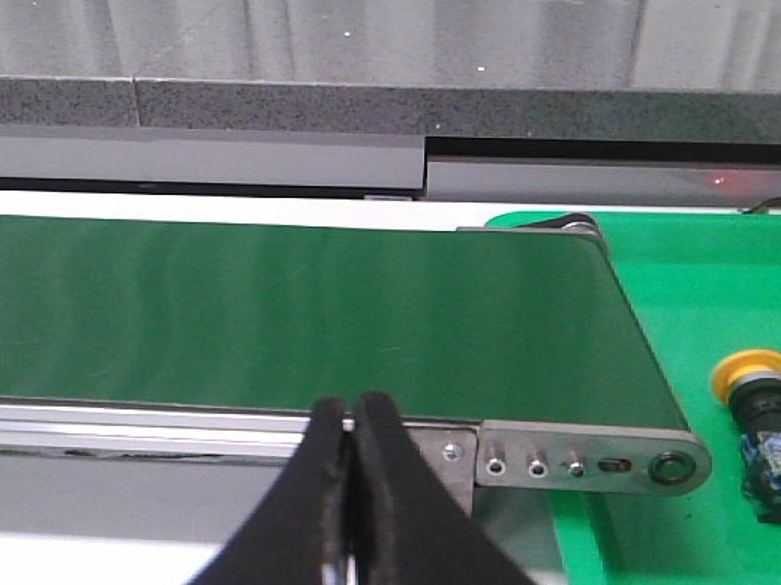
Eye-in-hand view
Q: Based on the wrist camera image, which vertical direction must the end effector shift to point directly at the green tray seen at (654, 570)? Shift down.
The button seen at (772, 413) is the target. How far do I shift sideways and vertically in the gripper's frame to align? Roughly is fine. The sideways and vertical offset from the gripper's axis to the button seen at (772, 413) is 18 centimeters to the right and 11 centimeters down.
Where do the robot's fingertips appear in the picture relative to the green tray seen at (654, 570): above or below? In the picture, the robot's fingertips are above the green tray seen at (654, 570).
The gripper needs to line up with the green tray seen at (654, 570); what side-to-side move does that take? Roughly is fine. Roughly 11 centimeters to the right for the green tray seen at (654, 570).
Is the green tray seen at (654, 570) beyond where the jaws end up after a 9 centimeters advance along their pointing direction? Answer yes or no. Yes
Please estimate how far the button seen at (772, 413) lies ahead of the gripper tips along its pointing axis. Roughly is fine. 19 centimeters along the approach axis.
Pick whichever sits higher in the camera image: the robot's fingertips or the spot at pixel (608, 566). The robot's fingertips are higher in the camera image.
